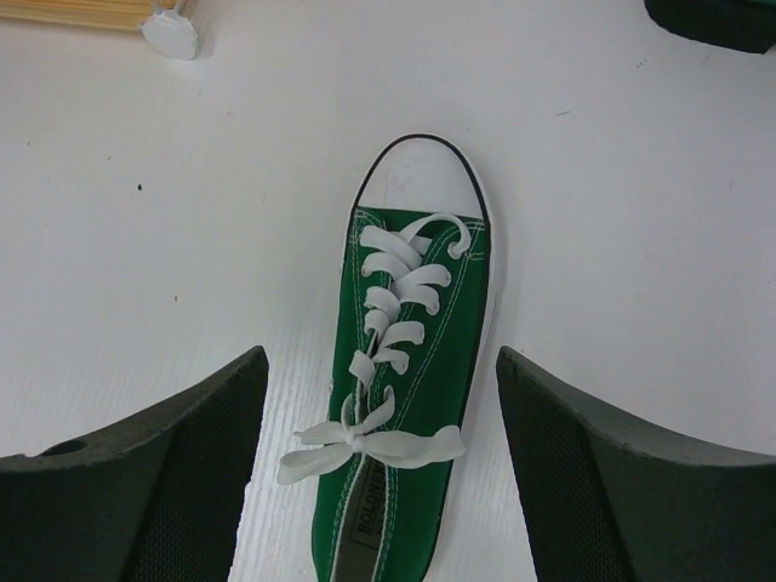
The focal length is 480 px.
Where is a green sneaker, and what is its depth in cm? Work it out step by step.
Location: (416, 291)
Endpoints: (335, 347), (469, 385)
Span in the image = sqrt((469 - 335)**2 + (385 - 347)**2) = 139 px
Physical span ~ 7.3 cm
Depth = focal length * physical span / span in the image = 480 * 7.3 / 139 = 25.2 cm
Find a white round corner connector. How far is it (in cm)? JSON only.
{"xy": [171, 33], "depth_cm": 33.2}
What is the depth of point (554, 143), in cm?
30.5
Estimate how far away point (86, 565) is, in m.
0.064
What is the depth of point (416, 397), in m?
0.231
